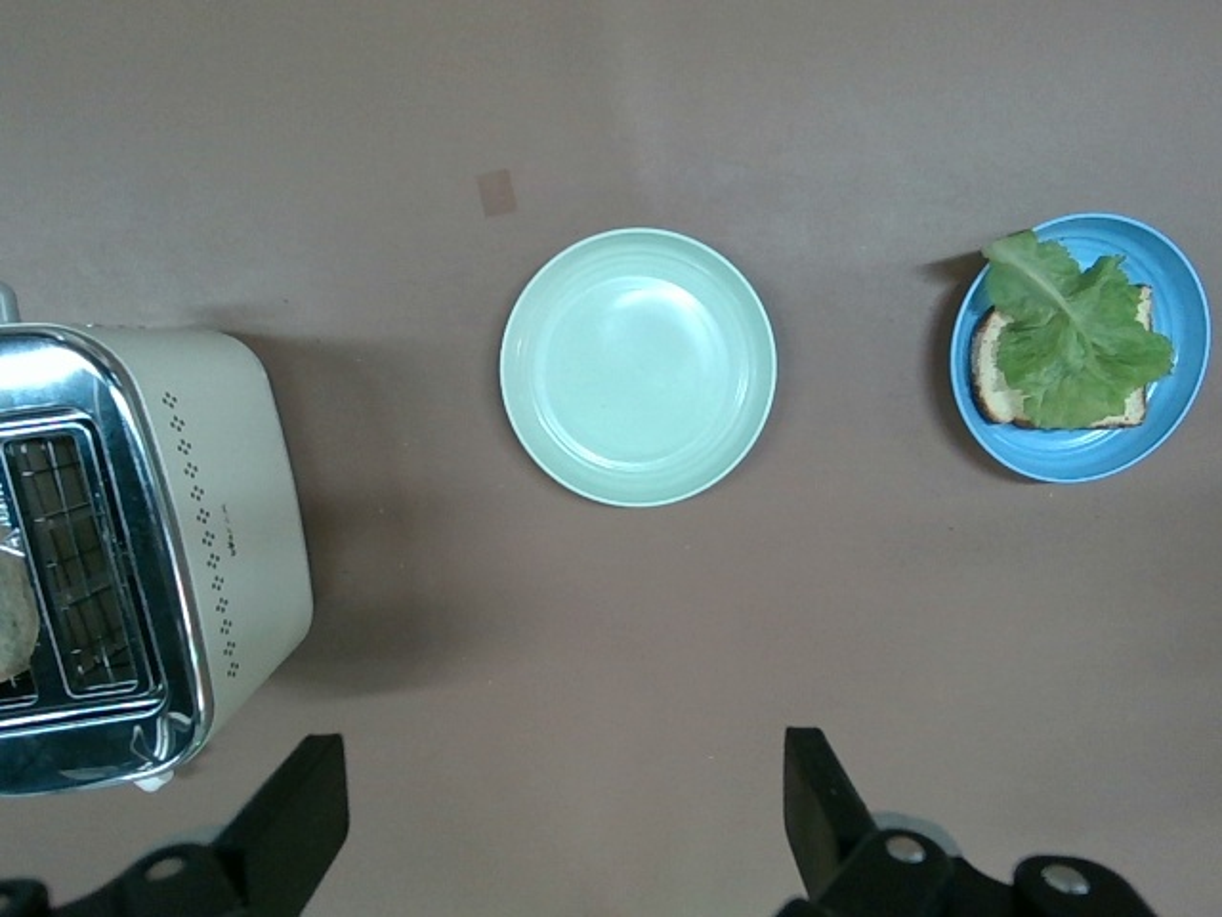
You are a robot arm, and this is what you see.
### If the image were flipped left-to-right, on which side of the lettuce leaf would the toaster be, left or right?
right

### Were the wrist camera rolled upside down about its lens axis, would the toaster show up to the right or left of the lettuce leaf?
right

